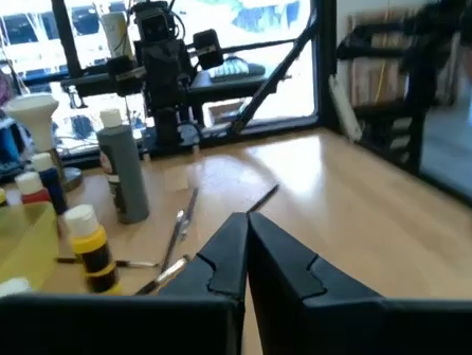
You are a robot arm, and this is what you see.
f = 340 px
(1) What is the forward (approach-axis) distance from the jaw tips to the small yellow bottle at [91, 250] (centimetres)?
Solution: 18.5 cm
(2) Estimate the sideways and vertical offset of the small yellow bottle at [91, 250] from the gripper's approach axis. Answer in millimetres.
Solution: Left 127 mm, then down 132 mm
